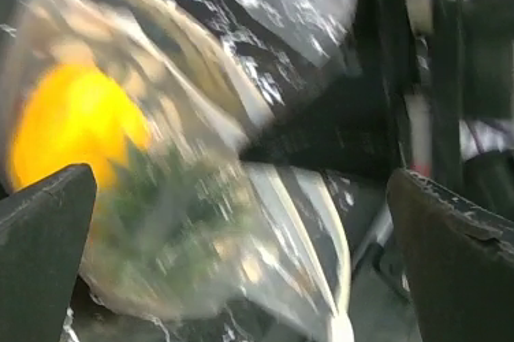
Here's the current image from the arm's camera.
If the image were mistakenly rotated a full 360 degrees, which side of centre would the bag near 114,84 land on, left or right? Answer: left
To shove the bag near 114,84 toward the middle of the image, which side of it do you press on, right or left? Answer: left
